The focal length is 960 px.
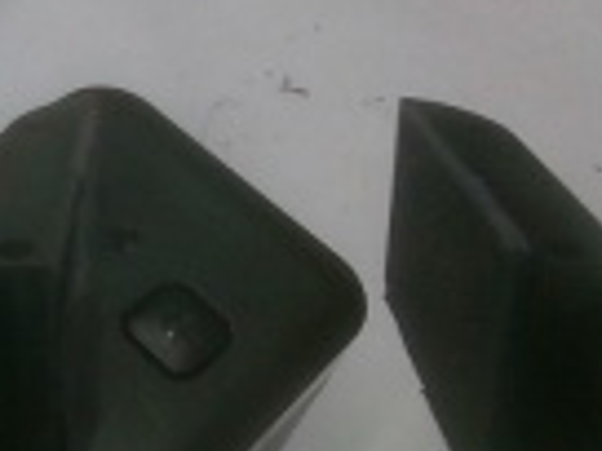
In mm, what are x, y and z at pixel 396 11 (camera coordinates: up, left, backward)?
(65, -28, -293)

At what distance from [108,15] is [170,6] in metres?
0.019

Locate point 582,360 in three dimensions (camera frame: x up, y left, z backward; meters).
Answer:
(-0.010, -0.022, -0.081)

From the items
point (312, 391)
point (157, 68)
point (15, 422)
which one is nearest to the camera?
point (15, 422)

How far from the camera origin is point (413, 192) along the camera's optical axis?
102 millimetres

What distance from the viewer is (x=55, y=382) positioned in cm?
7.7

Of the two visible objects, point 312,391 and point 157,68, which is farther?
point 157,68

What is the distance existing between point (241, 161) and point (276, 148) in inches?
0.45

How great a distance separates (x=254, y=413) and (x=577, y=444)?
0.170ft

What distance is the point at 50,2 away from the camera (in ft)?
0.809

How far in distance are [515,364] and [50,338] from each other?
1.46 inches

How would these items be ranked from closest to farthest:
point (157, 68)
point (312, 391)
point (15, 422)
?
point (15, 422) < point (312, 391) < point (157, 68)

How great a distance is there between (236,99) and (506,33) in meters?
0.101

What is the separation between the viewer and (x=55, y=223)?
81 mm

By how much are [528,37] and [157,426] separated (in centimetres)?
22.1

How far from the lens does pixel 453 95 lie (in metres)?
0.276

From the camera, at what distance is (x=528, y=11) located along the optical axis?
31.5cm

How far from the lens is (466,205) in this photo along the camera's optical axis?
0.088 metres

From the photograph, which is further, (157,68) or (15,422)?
(157,68)

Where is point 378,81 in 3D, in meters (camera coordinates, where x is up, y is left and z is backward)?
(0.040, -0.021, -0.269)

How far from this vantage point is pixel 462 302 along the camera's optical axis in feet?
0.290

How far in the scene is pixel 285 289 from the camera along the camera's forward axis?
14.1 cm
